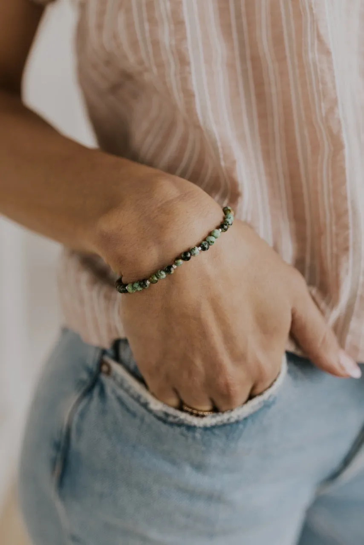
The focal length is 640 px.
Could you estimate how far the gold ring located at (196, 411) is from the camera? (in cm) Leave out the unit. 32.3
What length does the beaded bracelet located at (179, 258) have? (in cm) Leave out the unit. 6.0
